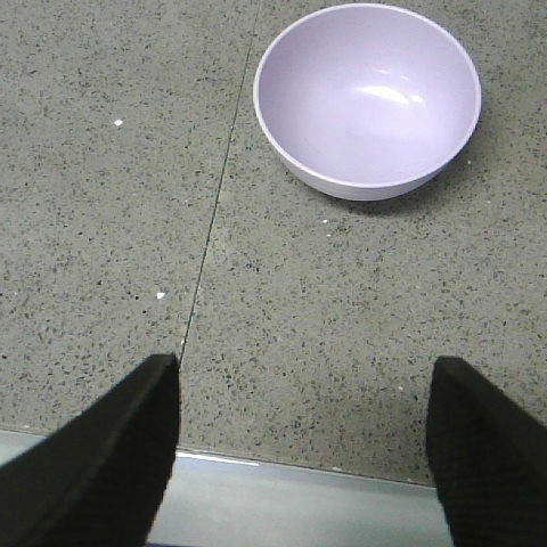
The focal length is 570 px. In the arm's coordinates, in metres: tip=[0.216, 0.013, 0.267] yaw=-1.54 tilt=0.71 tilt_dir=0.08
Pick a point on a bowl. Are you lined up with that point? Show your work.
Bowl: pixel (368, 90)
Where the gripper would land if it went straight down: (315, 434)
Offset right in the picture ≈ 0.034 m
Offset up in the picture ≈ 0.221 m
Picture right, in the arm's axes = (cos(yaw), sin(yaw)) = (cos(-1.54), sin(-1.54)) = (0.031, -1.000)
Picture up, in the arm's axes = (-sin(yaw), cos(yaw)) = (1.000, 0.031)
Move = offset right · picture right + offset up · picture up = 0.034 · (0.031, -1.000) + 0.221 · (1.000, 0.031) = (0.222, -0.027) m
New position = tip + move = (0.216, 0.013) + (0.222, -0.027) = (0.438, -0.014) m
Length of the move = √(0.222² + (-0.027)²) = 0.224 m
Lined up (within 0.02 m)? 0.224 ≥ 0.02, so no
